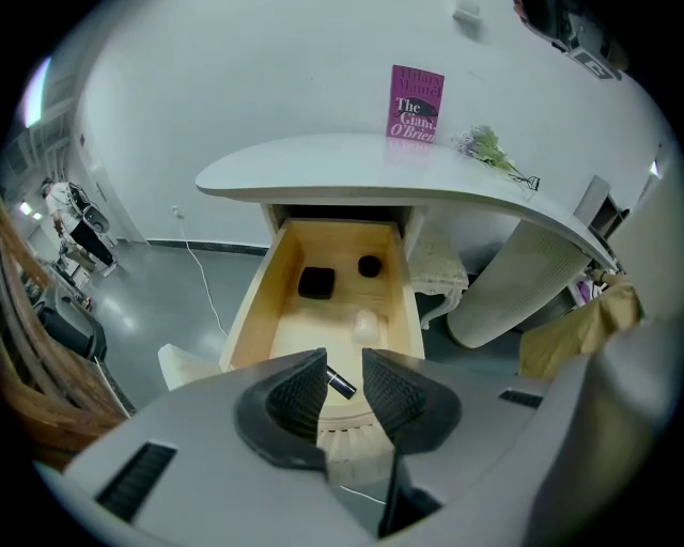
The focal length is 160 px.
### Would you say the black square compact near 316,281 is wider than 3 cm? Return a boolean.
true

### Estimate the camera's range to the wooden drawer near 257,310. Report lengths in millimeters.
It's about 200 mm away.

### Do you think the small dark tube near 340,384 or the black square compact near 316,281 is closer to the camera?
The small dark tube is nearer.

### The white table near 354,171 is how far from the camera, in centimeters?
Close to 12.6 cm.

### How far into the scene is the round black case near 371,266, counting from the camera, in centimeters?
Roughly 33.5 cm from the viewpoint.

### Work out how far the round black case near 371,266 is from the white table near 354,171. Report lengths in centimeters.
Around 22.8 cm.

